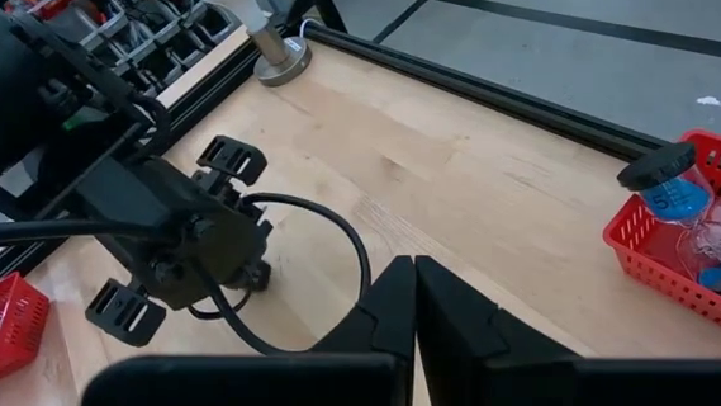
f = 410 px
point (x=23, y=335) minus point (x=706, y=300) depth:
26.4 centimeters
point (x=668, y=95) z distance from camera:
130.3 centimeters
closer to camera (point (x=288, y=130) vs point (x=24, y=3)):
point (x=288, y=130)
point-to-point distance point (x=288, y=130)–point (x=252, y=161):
22.2 centimeters
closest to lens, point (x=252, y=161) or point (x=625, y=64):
point (x=252, y=161)
